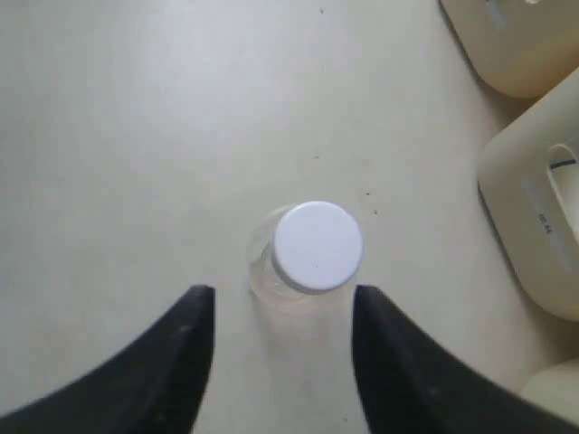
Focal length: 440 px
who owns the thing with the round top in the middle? can't tell from the photo
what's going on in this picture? a gripper's two dark fingers are reaching toward a small clear container with a round white top on a pale surface, with some cream-colored objects off to the right.
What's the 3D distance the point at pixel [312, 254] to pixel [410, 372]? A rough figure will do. 4 inches
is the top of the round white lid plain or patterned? plain, no visible pattern
